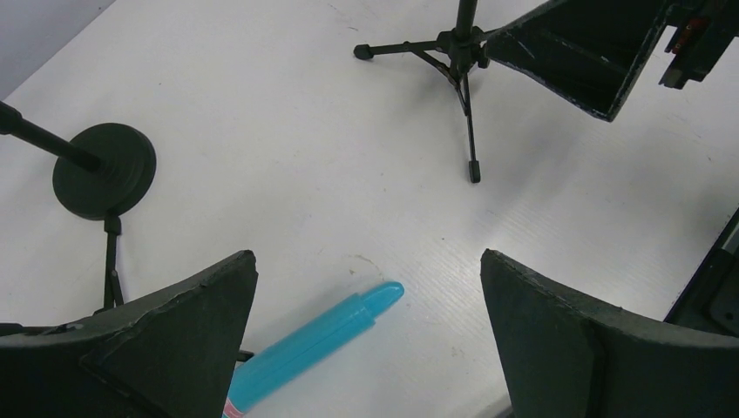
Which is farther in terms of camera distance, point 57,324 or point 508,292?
point 57,324

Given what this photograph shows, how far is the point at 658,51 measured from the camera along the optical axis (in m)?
0.377

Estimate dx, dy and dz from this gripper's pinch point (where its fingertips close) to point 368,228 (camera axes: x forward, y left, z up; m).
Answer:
(0.215, 0.004, 0.004)

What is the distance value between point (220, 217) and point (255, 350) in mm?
136

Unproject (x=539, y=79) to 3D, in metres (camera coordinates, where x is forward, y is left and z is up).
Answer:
(0.196, -0.087, 0.070)

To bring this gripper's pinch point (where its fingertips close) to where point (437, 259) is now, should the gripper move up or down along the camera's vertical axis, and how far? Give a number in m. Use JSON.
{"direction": "down", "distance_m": 0.023}

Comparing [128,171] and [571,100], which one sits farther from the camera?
[128,171]

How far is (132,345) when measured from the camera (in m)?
0.071

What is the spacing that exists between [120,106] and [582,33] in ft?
1.551

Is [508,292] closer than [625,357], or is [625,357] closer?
[625,357]

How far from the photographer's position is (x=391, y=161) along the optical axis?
38.1cm

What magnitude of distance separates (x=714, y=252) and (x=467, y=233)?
211 millimetres

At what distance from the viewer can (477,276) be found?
1.120 ft

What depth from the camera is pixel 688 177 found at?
0.346m

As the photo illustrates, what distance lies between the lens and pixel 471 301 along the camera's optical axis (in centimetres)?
33.6

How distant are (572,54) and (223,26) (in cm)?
41.6

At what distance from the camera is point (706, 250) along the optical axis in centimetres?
32.7

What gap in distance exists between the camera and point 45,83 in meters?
0.457

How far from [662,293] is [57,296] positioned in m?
0.573

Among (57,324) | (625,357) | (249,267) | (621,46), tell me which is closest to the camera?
(625,357)

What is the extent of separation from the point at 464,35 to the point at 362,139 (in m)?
0.137

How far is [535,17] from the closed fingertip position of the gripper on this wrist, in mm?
142

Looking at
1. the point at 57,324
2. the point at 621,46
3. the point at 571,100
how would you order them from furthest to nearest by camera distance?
the point at 57,324
the point at 571,100
the point at 621,46

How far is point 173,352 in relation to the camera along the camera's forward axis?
8.6 cm

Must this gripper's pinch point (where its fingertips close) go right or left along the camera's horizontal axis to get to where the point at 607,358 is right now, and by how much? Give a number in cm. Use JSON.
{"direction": "right", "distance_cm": 4.5}

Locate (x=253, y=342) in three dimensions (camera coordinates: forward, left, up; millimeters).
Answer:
(346, 111, -118)

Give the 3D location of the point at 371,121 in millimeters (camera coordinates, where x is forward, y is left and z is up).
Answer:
(395, 3, 96)
